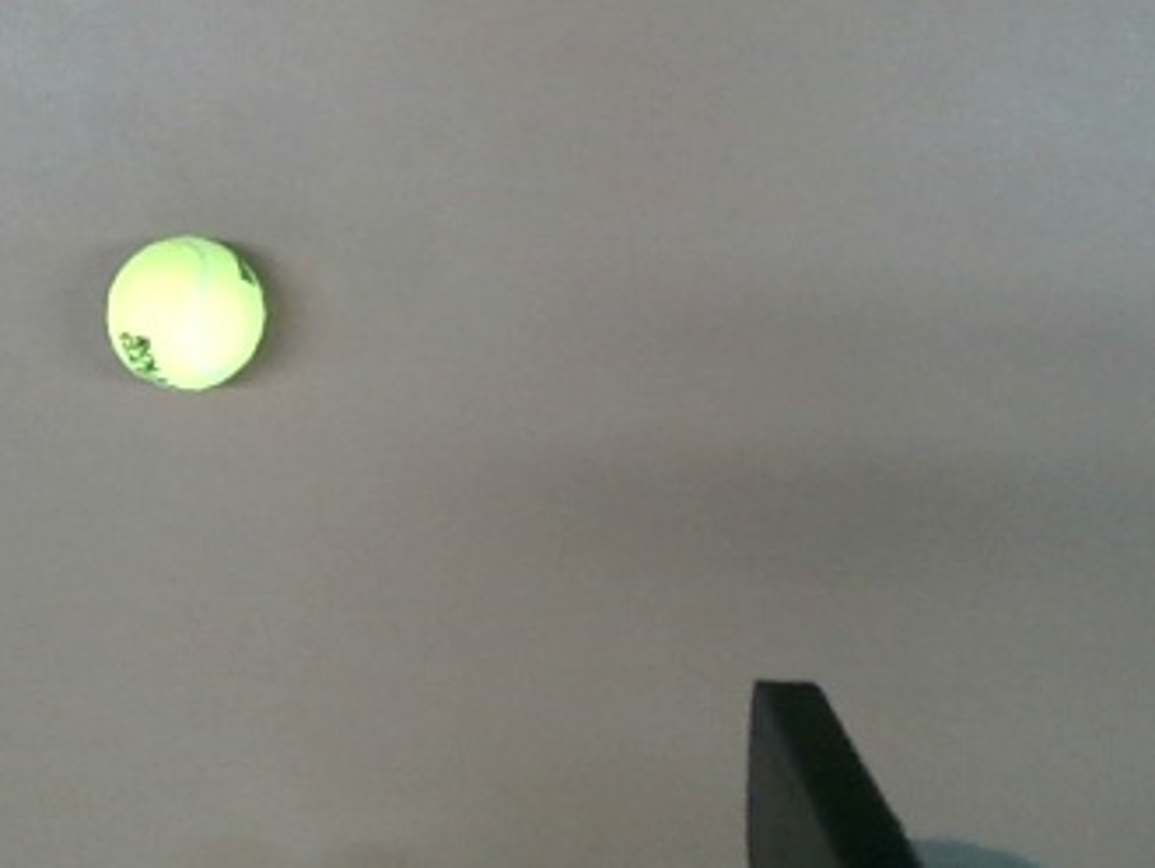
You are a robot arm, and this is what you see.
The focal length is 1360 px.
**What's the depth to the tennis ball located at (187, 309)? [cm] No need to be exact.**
I'd say 58 cm.

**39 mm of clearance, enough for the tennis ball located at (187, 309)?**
No.

